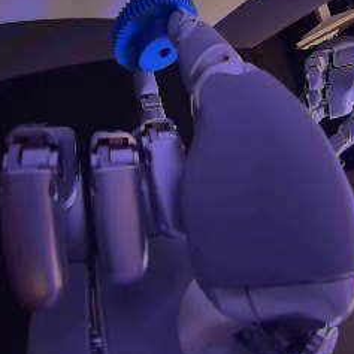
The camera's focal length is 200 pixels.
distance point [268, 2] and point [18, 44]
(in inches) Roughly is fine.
around 16 inches
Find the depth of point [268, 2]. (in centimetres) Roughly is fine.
around 29 centimetres
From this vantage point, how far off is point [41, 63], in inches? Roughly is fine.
around 8 inches
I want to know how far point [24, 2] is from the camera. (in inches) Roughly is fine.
around 4 inches
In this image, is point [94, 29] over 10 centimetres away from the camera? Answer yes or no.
yes
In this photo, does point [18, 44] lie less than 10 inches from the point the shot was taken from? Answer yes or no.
yes
